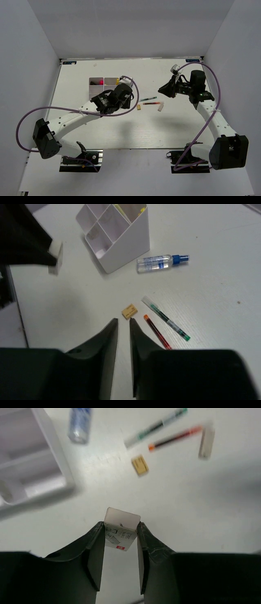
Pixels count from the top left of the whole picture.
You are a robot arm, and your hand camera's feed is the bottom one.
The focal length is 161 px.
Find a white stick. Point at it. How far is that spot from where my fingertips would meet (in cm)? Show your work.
Where the fingertips would meet: pixel (121, 525), depth ≈ 14.9 cm
White stick: pixel (206, 442), depth ≈ 32.2 cm
Forward = object depth − fingertip depth = 32.2 − 14.9 = 17.3 cm
Right of the fingertips ≈ 16.5 cm
Down from the fingertips ≈ -14.8 cm
Straight-line distance = √(forward² + right² + down²) = √(17.3² + 16.5² + (-14.8)²) = 28.1 cm
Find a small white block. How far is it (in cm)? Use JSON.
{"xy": [121, 529], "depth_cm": 13.7}
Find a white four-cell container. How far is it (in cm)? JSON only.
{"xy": [55, 469], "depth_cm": 30.0}
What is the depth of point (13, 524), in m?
0.30
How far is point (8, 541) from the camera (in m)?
0.30
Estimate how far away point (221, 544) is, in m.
0.35
